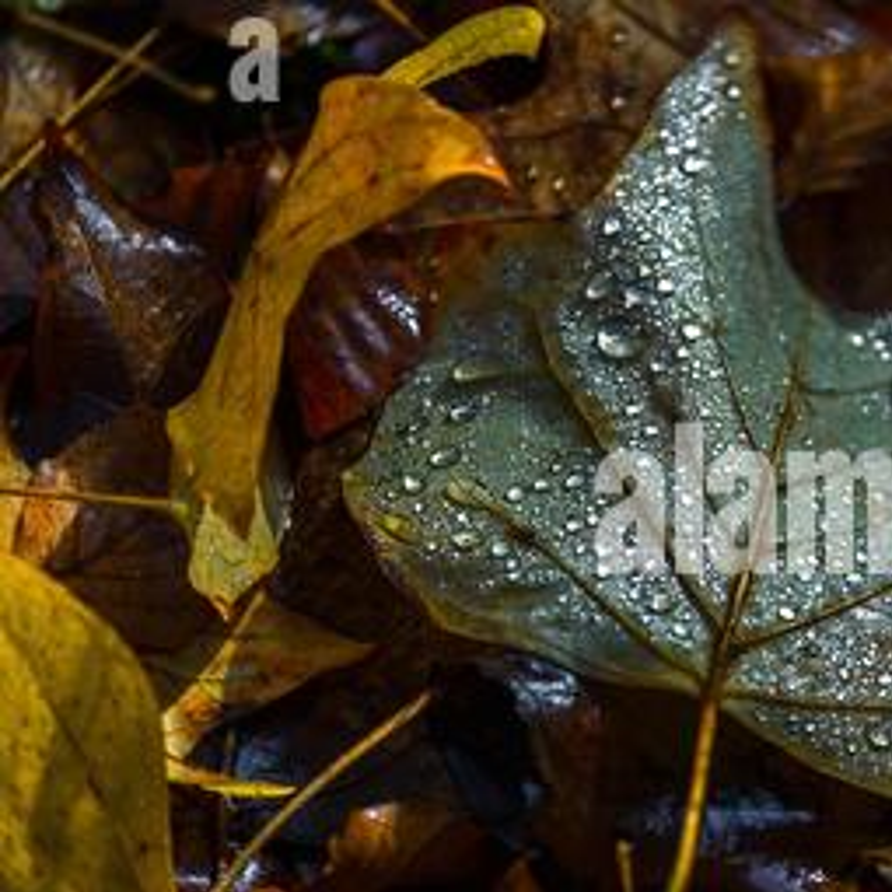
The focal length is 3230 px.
How much distance separates the camera from the twig at 299,802? Report lengths in cm. -> 46.0 centimeters
Along the viewing direction, how far away is the dry curled leaf at 295,236? Report lengths in cm. -> 45.3 centimeters
What distance separates the surface at 8,596 from the camera? Report lengths in cm. -> 43.0 centimeters
need distance the fallen leaf at 732,369 to the twig at 299,802
Report lengths in cm. -> 8.8 centimeters
is the fallen leaf at 732,369 closer than 30 centimeters to the camera
(yes/no) -> no
